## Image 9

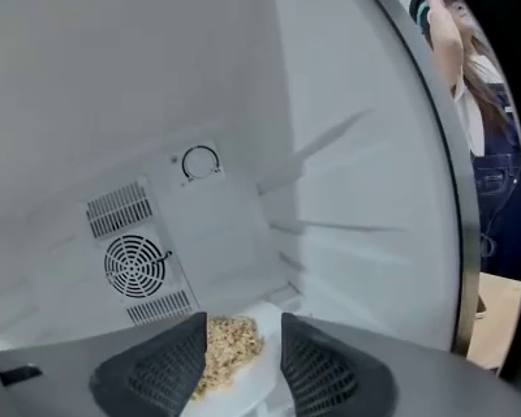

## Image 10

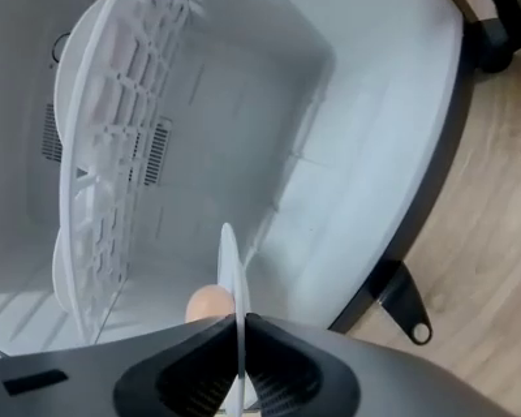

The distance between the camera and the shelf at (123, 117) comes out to 5 in.
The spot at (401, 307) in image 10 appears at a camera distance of 4 in.
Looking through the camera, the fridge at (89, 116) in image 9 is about 5 in away.
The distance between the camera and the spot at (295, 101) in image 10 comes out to 9 in.
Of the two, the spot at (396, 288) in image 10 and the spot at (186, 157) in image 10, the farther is the spot at (186, 157) in image 10.
